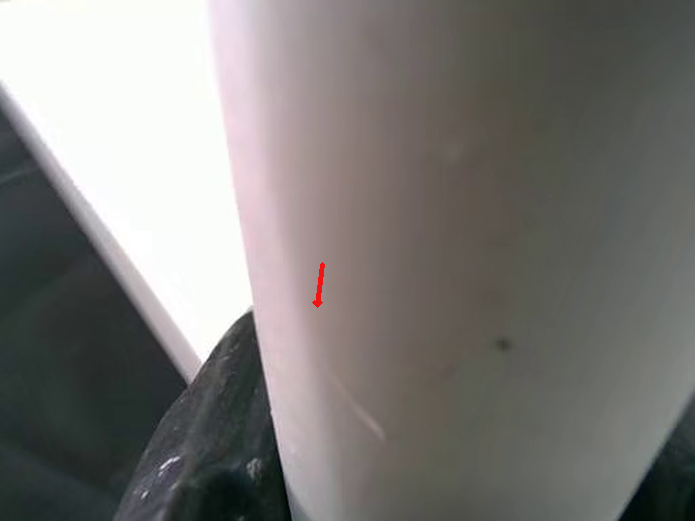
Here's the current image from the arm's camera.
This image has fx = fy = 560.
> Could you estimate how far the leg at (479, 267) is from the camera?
Around 1.9 inches.
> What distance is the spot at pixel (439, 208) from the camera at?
Around 1.8 inches.
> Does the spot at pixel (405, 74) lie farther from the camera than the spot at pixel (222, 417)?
No.
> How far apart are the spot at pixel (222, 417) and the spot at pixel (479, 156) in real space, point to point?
Around 1.6 inches.
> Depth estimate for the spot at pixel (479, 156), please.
Around 1.7 inches.
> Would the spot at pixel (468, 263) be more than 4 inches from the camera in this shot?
No.
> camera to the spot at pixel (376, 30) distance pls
Around 1.6 inches.
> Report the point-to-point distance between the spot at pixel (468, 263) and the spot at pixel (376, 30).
Around 0.8 inches.
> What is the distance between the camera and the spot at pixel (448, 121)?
Around 1.7 inches.
